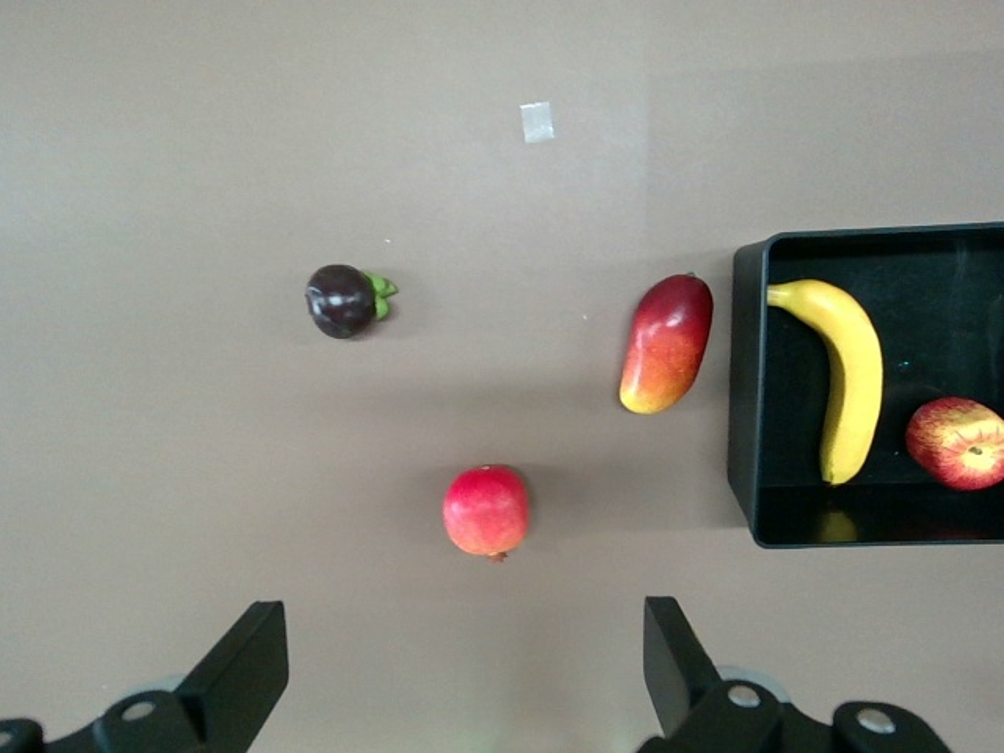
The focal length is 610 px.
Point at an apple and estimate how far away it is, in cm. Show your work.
Pixel: (956, 444)
Edges: (954, 397), (954, 488)
Span in pixels = 488 − 397 = 91 px
Actual span ≈ 7.6 cm
Depth = focal length × actual span ÷ span in pixels = 610 × 7.6 ÷ 91 = 50.9 cm
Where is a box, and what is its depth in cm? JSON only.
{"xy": [745, 394], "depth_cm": 48.8}
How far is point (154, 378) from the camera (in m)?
0.573
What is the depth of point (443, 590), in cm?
60.6
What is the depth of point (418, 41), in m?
0.496
